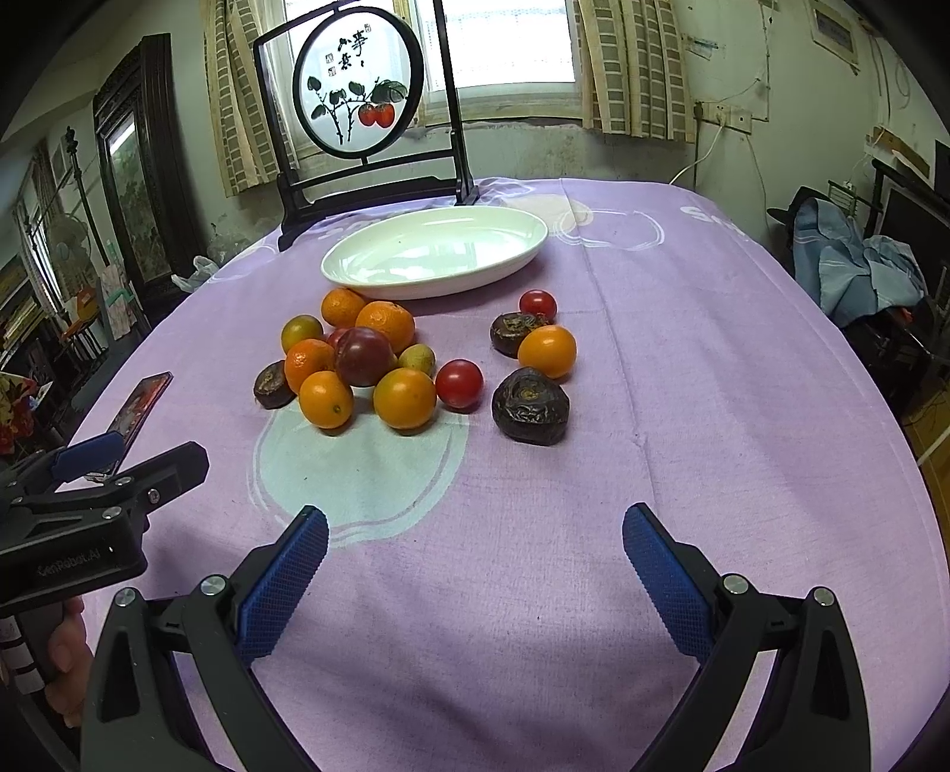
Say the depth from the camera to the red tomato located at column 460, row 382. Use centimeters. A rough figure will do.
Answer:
Somewhere near 22 centimeters.
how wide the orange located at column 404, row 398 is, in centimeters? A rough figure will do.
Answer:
Just about 4 centimeters.
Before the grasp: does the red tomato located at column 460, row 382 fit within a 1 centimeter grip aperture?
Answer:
Nope
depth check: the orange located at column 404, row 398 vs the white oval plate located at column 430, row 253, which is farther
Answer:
The white oval plate.
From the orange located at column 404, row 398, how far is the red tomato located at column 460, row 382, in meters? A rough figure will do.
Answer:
Looks like 0.04 meters.
